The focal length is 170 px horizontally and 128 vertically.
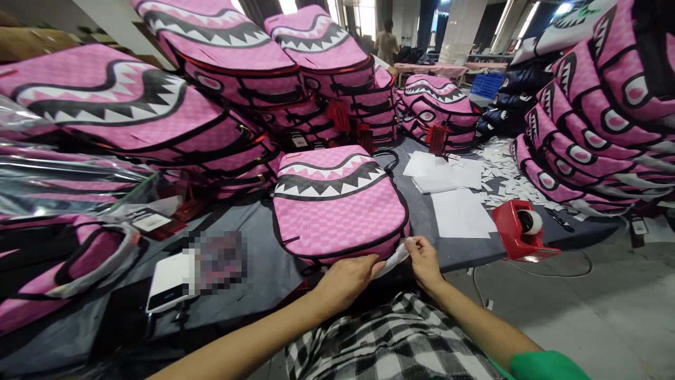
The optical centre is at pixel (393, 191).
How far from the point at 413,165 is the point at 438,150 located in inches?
7.27

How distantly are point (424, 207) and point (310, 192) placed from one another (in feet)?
1.172

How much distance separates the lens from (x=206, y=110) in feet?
1.701

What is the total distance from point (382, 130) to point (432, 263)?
2.660 feet

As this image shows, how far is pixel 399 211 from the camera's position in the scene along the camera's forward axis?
1.278 ft

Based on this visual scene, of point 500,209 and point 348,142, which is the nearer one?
point 500,209

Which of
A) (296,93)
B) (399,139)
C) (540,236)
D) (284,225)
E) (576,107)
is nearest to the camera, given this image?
(284,225)

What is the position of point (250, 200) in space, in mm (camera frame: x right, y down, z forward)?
(-480, 42, 558)

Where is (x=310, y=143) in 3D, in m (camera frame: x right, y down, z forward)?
(-0.394, -0.301, 0.796)

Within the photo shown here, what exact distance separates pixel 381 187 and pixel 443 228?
0.252 metres

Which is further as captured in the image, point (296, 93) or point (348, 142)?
point (348, 142)

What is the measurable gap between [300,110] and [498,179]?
2.982 feet

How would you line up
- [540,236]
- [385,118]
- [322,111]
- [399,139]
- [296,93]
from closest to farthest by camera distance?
[540,236]
[296,93]
[322,111]
[385,118]
[399,139]

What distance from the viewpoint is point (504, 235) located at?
48.4 cm

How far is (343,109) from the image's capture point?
728 millimetres

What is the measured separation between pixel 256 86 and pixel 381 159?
1.693 ft

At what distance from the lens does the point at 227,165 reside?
524mm

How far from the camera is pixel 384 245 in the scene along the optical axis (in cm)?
34.9

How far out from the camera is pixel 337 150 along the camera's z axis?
0.540 m

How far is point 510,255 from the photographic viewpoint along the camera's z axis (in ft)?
1.425

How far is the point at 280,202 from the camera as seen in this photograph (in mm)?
393

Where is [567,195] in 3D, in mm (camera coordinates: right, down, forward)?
(594, 21, 563)

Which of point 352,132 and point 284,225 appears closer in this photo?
point 284,225
